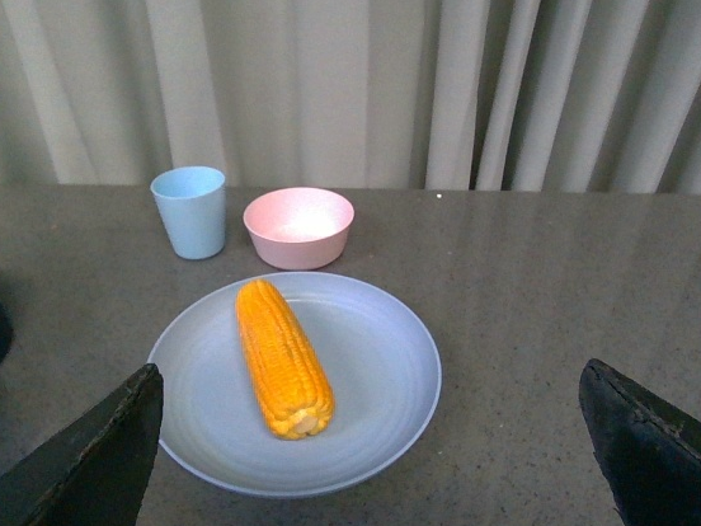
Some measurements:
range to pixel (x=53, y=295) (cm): 49.7
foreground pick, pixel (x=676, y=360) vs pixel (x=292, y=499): pixel (x=292, y=499)
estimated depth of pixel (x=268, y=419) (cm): 34.3
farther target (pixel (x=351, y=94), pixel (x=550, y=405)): pixel (x=351, y=94)
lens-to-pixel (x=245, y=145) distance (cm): 69.4
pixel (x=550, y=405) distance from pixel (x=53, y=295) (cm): 47.3
